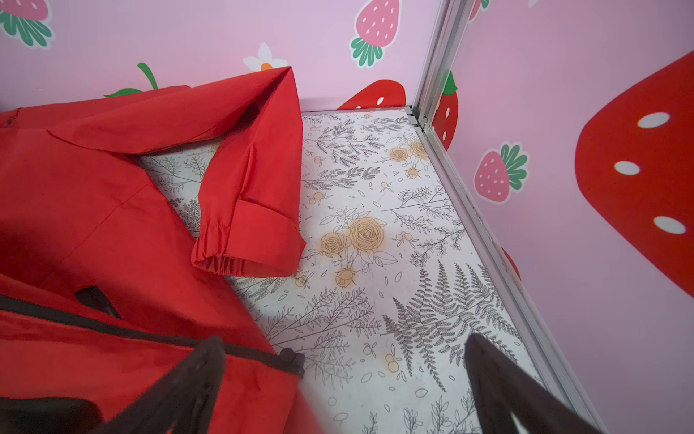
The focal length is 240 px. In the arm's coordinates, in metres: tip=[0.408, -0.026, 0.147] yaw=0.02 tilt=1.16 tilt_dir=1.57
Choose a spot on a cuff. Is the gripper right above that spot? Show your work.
Cuff: pixel (255, 233)
Spot straight below the gripper: (336, 393)
Gap right in the image ≈ -0.075 m
Gap up in the image ≈ 0.102 m
Image right, in the arm's axes = (cos(yaw), sin(yaw)) = (cos(0.02), sin(0.02)) = (1.000, 0.020)
Image up, in the arm's axes = (-sin(yaw), cos(yaw)) = (-0.020, 1.000)
Move = gap right × image right + gap up × image up = -0.075 × (1.000, 0.020) + 0.102 × (-0.020, 1.000) = (-0.077, 0.100) m
Goal = tip + move = (0.408, -0.026) + (-0.077, 0.100) = (0.331, 0.074) m
Length of the move = √((-0.077)² + 0.100²) = 0.126 m
Lined up (within 0.02 m)? 0.126 ≥ 0.02, so no
